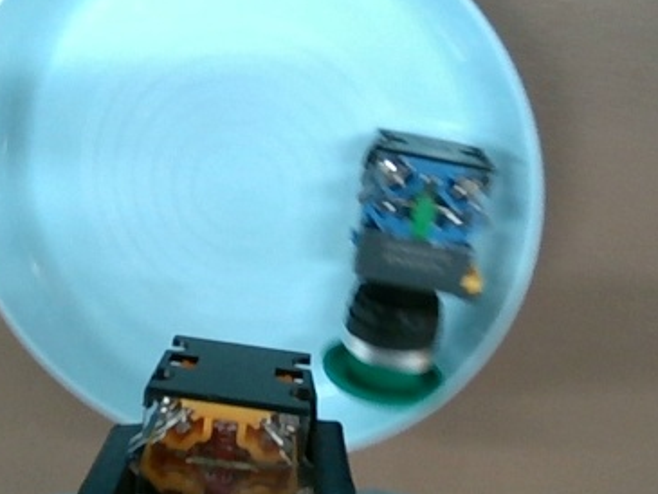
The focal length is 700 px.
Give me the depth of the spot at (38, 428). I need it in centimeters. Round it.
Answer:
~28 cm
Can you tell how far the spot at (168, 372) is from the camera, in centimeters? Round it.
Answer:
~15 cm
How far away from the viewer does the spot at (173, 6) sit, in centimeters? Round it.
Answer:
~21 cm
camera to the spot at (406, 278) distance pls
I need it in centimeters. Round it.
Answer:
~20 cm
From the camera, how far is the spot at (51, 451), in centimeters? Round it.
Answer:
~28 cm
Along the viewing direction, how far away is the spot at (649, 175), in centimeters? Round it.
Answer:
~22 cm
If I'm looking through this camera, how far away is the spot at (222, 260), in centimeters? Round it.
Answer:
~24 cm
